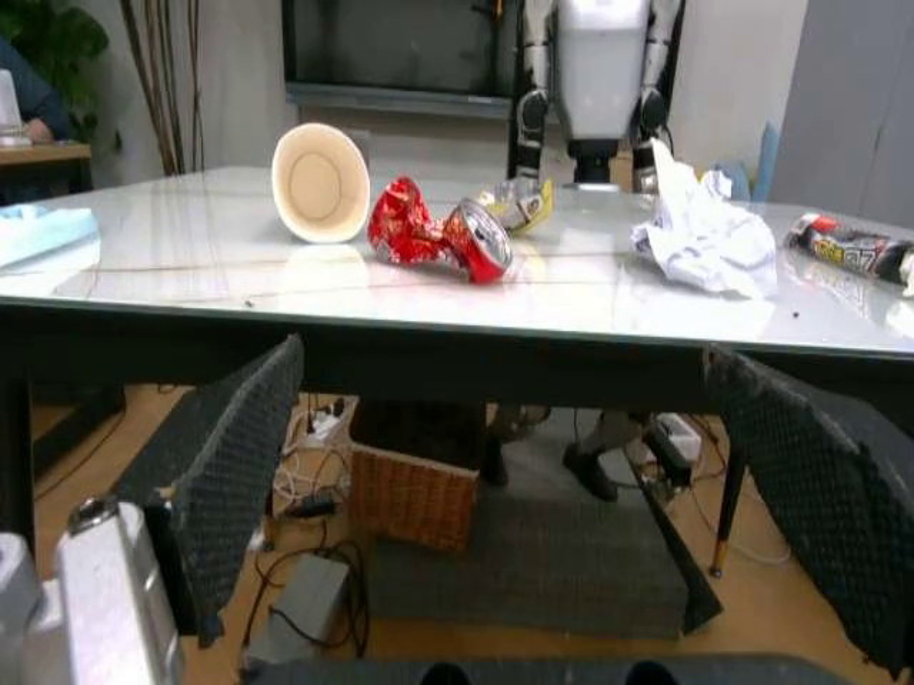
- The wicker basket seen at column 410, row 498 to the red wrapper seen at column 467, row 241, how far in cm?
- 83.2 centimeters
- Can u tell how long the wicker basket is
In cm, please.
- 29.0 centimeters
